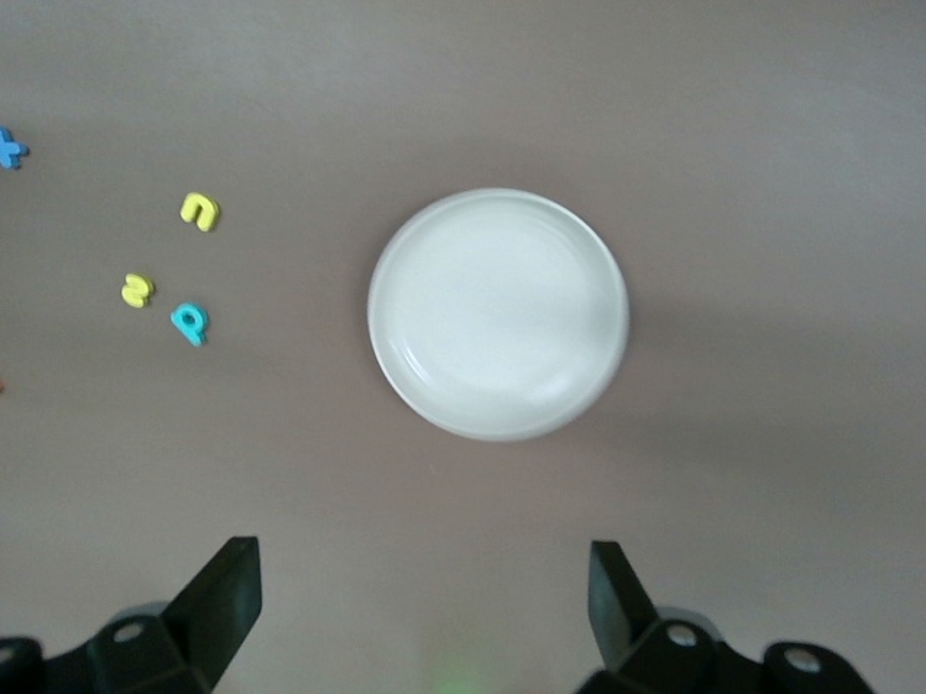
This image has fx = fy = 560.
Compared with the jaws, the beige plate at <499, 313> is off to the right.
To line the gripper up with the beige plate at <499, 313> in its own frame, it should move 4.0 centimetres to the right and 5.5 centimetres up.
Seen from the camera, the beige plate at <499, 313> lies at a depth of 45.1 centimetres.
